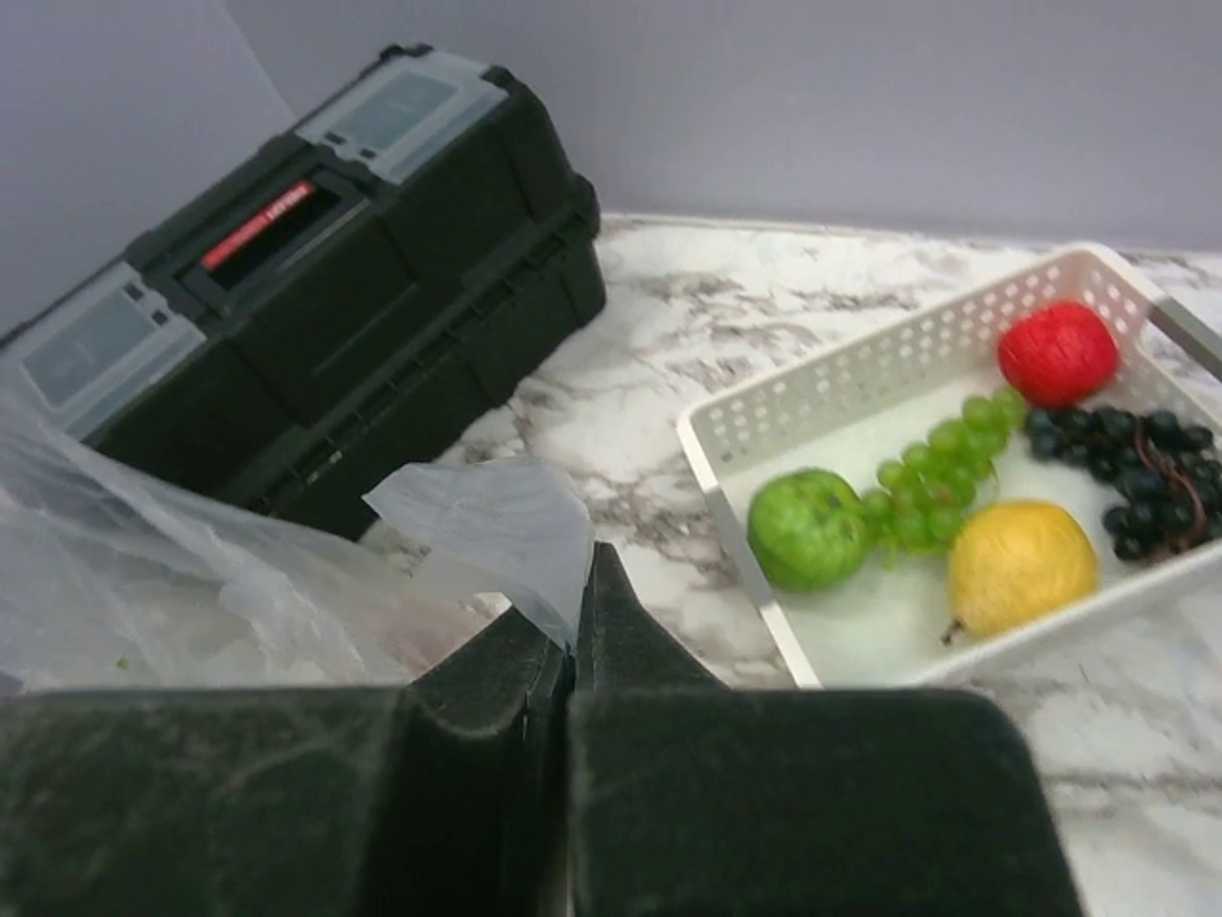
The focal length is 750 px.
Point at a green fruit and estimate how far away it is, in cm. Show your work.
Location: (808, 530)
Edges: (789, 476), (826, 587)
Apparent span = sqrt((826 - 789)^2 + (587 - 476)^2) = 117 px
True span: about 6.7 cm
Depth = focal length * true span / apparent span = 750 * 6.7 / 117 = 42.9 cm
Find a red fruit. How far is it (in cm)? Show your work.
Location: (1058, 354)
Edges: (1035, 312), (1079, 399)
Apparent span = sqrt((1079 - 1035)^2 + (399 - 312)^2) = 97 px
True span: about 6.1 cm
Depth = focal length * true span / apparent span = 750 * 6.1 / 97 = 47.2 cm
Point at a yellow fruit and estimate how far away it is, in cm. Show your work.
Location: (1024, 562)
Edges: (951, 587), (1085, 533)
Apparent span = sqrt((1085 - 951)^2 + (587 - 533)^2) = 144 px
True span: about 7.5 cm
Depth = focal length * true span / apparent span = 750 * 7.5 / 144 = 39.1 cm
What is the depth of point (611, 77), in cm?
61.5
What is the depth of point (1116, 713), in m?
0.399
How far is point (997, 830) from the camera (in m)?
0.030
